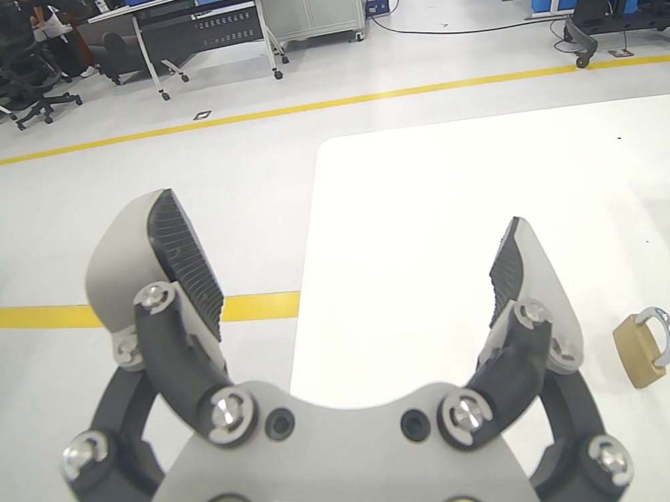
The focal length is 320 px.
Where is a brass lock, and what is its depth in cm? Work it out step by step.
Pixel: (640, 354)
Opposite edges: (633, 314), (664, 375)
Apparent size = sqrt((664 - 633)**2 + (375 - 314)**2) = 68 px
Physical size ~ 4.4 cm
Distance from the camera = focal length * physical size / apparent size = 320 * 4.4 / 68 = 20.7 cm
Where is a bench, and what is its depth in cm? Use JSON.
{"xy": [472, 184], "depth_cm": 40.1}
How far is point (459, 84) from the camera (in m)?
2.057
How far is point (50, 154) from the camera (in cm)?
247.7
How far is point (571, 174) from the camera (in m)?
0.384
